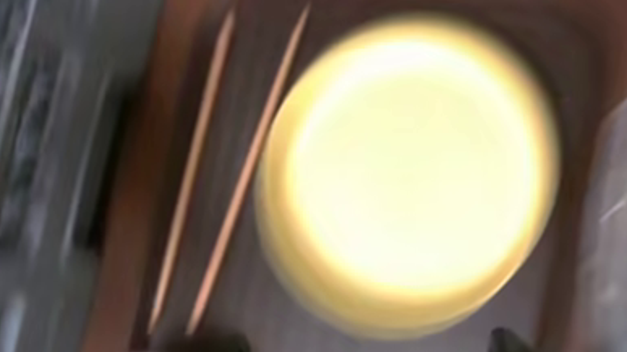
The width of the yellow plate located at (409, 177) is 0.211 meters.
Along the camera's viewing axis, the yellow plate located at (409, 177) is 0.337 meters out.
